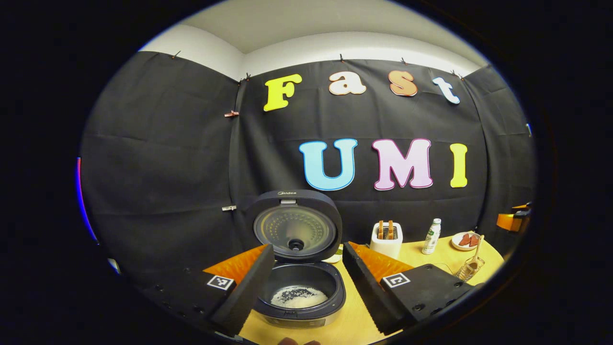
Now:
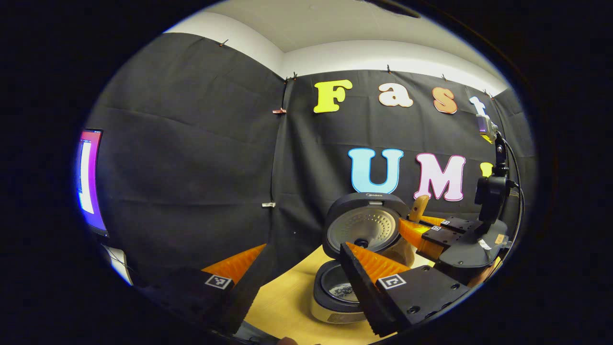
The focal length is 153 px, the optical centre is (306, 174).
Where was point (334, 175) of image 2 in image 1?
[288, 172]
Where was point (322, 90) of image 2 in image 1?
[271, 87]
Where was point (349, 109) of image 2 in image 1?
[298, 103]
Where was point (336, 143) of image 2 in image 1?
[287, 140]
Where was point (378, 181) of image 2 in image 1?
[332, 174]
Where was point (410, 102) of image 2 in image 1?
[363, 89]
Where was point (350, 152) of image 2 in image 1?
[301, 147]
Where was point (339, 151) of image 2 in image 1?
[291, 147]
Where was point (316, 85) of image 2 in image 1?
[266, 83]
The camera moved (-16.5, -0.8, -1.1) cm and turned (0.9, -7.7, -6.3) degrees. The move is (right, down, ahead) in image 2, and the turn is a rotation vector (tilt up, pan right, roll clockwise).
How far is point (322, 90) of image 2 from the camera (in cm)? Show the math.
Same point in image 1: (271, 87)
Lens distortion: too large to triangulate
Depth by eye ≈ 100.4 cm
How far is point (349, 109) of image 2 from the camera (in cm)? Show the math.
Same point in image 1: (298, 103)
Lens distortion: too large to triangulate
Depth by eye ≈ 91.6 cm
